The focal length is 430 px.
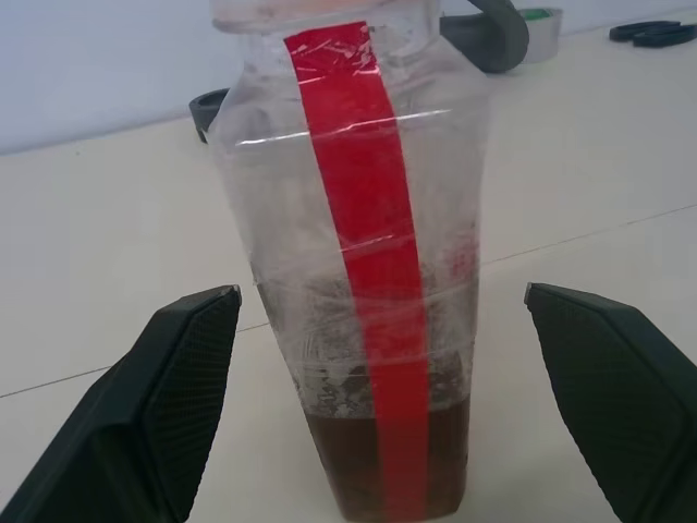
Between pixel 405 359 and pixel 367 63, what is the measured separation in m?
0.06

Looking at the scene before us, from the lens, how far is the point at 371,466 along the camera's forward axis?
10.8 centimetres

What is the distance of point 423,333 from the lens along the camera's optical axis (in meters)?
0.09

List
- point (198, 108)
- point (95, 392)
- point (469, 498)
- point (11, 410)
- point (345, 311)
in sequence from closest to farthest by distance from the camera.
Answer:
point (95, 392) < point (345, 311) < point (469, 498) < point (11, 410) < point (198, 108)

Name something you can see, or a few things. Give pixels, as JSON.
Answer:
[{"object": "reddish-brown drink", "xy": [349, 458]}]

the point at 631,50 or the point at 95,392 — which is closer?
the point at 95,392

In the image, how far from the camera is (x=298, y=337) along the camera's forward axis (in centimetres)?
9.2

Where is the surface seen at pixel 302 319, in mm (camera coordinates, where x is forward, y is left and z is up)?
(89, 9, -11)

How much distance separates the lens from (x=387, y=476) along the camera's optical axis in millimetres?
110

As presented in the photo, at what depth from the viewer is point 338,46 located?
0.228 feet

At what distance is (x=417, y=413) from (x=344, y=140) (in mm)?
64

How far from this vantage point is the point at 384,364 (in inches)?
3.57

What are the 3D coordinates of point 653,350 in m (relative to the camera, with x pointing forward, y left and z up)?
(0.065, -0.047, -0.013)

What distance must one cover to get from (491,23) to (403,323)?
1.448ft

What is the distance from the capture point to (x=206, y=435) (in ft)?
0.25

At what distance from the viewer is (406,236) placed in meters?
0.08
